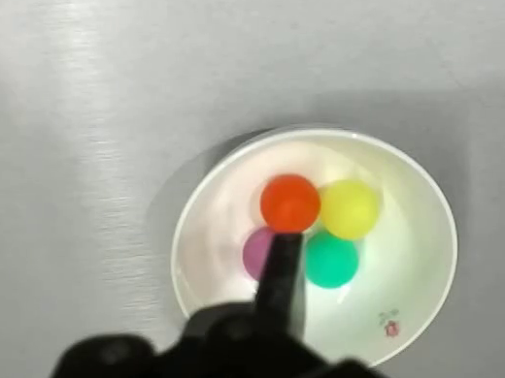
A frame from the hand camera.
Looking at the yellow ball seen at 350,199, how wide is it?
Measured across, the yellow ball seen at 350,199 comes to 3.8 centimetres.
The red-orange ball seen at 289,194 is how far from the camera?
From the lens, the red-orange ball seen at 289,194 is about 45.5 centimetres away.
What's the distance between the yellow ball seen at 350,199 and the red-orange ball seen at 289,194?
The red-orange ball seen at 289,194 lies at a distance from the yellow ball seen at 350,199 of about 4.0 centimetres.
